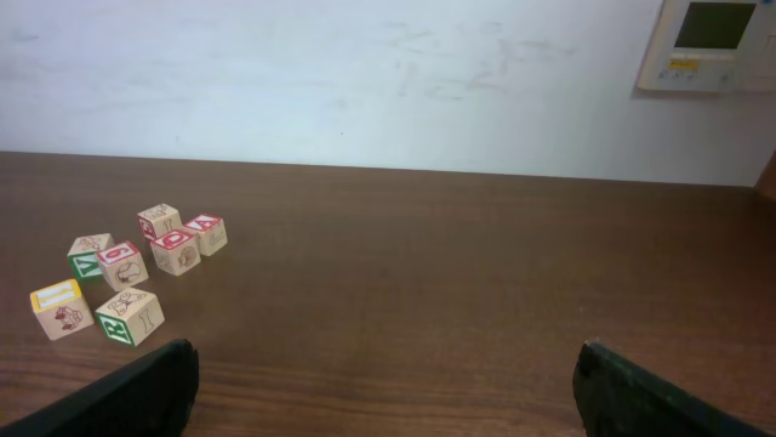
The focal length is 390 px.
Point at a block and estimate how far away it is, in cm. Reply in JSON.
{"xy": [61, 308], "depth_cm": 30.8}
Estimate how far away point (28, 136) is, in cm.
63.9
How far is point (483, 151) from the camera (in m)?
0.62
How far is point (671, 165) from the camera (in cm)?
61.9
